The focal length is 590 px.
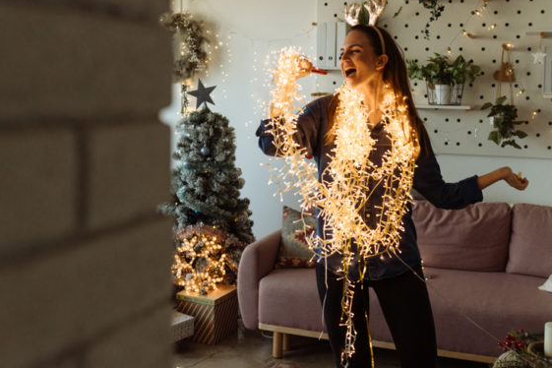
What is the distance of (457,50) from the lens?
4.09 metres

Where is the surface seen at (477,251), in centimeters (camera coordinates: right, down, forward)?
(128, 43, 368)

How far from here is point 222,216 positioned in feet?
13.2

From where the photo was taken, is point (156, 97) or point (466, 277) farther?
point (466, 277)

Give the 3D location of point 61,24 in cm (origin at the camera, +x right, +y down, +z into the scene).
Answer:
(-13, -9, 36)

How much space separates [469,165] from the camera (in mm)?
4189

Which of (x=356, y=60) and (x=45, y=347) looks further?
(x=356, y=60)

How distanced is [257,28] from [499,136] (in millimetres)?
2071

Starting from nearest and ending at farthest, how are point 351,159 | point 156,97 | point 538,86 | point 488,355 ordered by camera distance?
point 156,97
point 351,159
point 488,355
point 538,86

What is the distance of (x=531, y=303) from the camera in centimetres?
306

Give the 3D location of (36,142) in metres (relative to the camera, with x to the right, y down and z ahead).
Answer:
(-0.13, -0.02, 0.36)

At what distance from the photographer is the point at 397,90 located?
2040 millimetres

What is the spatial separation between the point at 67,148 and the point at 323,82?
168 inches

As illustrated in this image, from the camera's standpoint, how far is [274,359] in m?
3.54

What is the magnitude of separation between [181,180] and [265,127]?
7.07ft

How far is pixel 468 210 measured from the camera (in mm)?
3775

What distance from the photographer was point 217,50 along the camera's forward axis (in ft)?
16.0

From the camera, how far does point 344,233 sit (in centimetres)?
189

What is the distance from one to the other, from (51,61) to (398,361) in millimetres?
3341

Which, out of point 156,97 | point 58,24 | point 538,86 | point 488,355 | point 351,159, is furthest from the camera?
point 538,86

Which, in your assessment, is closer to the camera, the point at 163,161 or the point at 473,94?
the point at 163,161

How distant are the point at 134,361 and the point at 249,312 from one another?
10.7 ft

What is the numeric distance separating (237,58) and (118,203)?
4.49 metres
